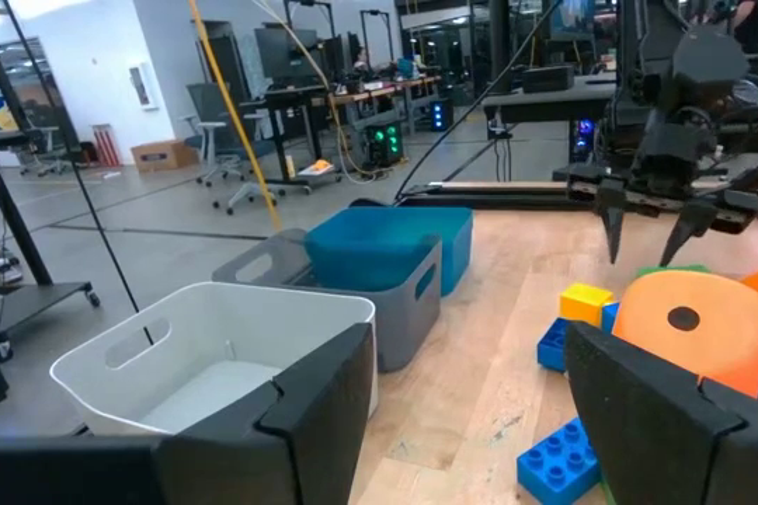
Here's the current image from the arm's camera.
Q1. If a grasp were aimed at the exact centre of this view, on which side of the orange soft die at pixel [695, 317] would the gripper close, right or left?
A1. left

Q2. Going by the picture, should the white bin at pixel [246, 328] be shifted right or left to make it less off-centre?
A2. right

